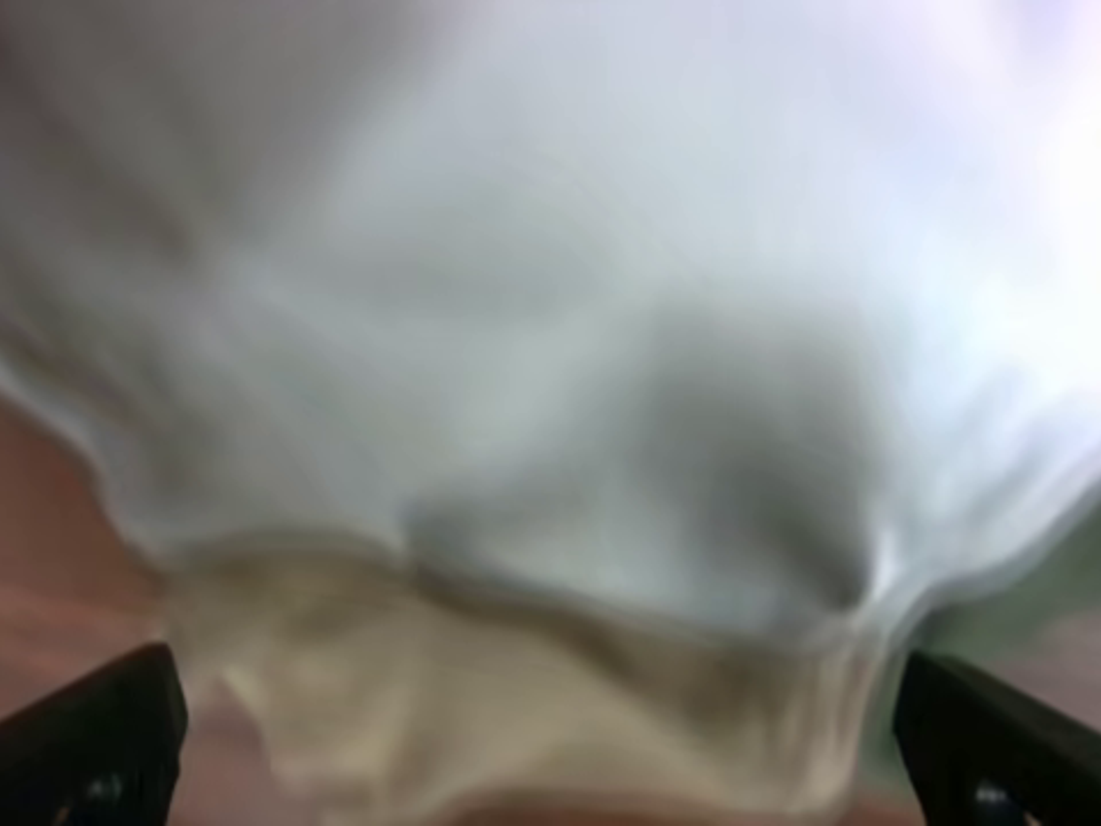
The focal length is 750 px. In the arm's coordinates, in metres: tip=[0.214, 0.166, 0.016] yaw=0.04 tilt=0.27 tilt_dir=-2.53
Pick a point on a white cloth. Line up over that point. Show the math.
White cloth: pixel (689, 308)
Where the gripper would land: (596, 538)
Offset right in the image ≈ 0.011 m
Offset up in the image ≈ 0.041 m
Image right, in the arm's axes = (cos(yaw), sin(yaw)) = (cos(0.04), sin(0.04)) = (0.999, 0.040)
Image up, in the arm's axes = (-sin(yaw), cos(yaw)) = (-0.040, 0.999)
Move = offset right * image right + offset up * image up = 0.011 * (0.999, 0.040) + 0.041 * (-0.040, 0.999) = (0.009, 0.041) m
Target = tip + move = (0.214, 0.166) + (0.009, 0.041) = (0.223, 0.207) m
Length of the move = sqrt(0.009^2 + 0.041^2) = 0.042 m
Lined up before moving (within 0.02 m)? 0.042 >= 0.02, so no
